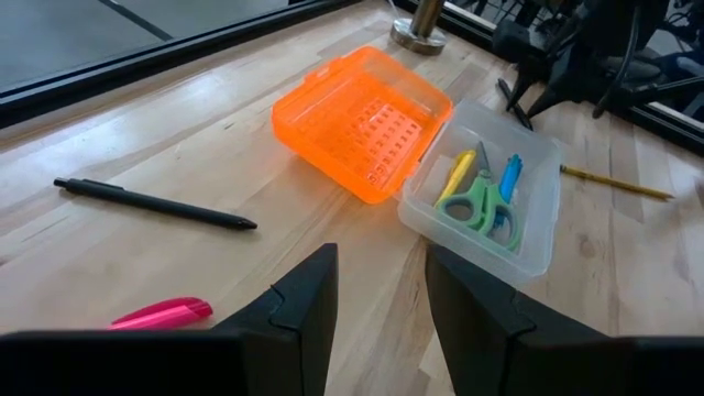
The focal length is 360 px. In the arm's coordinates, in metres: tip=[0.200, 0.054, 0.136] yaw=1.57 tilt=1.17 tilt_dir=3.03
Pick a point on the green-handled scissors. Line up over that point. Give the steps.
Green-handled scissors: pixel (482, 199)
Going straight down, the gripper lands: below the picture
Gap right in the picture: about 0.144 m
Gap up in the picture: about 0.180 m
Picture right, in the arm's axes = (cos(yaw), sin(yaw)) = (cos(1.57), sin(1.57)) = (0.001, 1.000)
Picture up, in the arm's axes = (-sin(yaw), cos(yaw)) = (-1.000, 0.001)
Move = gap right * picture right + gap up * picture up = 0.144 * (0.001, 1.000) + 0.180 * (-1.000, 0.001) = (-0.180, 0.144) m
Target = tip + move = (0.200, 0.054) + (-0.180, 0.144) = (0.020, 0.198) m
Length of the move = sqrt((-0.180)^2 + 0.144^2) = 0.231 m
Lined up before moving (within 0.02 m)? 0.231 >= 0.02, so no
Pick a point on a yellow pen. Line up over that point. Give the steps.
Yellow pen: pixel (465, 158)
Going straight down, the gripper lands: below the picture
Gap right in the picture: about 0.143 m
Gap up in the picture: about 0.245 m
Picture right, in the arm's axes = (cos(yaw), sin(yaw)) = (cos(1.57), sin(1.57)) = (0.001, 1.000)
Picture up, in the arm's axes = (-sin(yaw), cos(yaw)) = (-1.000, 0.001)
Move = gap right * picture right + gap up * picture up = 0.143 * (0.001, 1.000) + 0.245 * (-1.000, 0.001) = (-0.245, 0.143) m
Target = tip + move = (0.200, 0.054) + (-0.245, 0.143) = (-0.045, 0.197) m
Length of the move = sqrt((-0.245)^2 + 0.143^2) = 0.284 m
Lined up before moving (within 0.02 m)? 0.284 >= 0.02, so no
